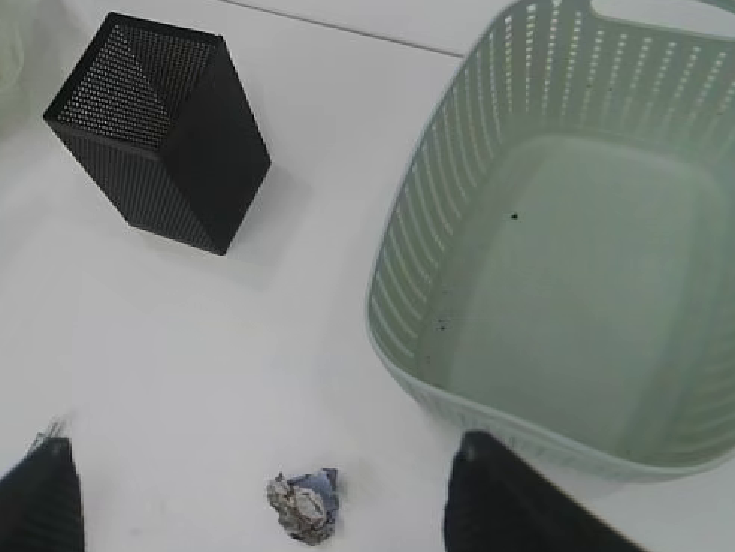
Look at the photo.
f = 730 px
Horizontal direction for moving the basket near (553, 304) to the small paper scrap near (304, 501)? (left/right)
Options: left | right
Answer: left
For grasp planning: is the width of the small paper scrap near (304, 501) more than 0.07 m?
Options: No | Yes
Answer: No
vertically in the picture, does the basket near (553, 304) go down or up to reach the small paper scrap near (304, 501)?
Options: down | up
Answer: down
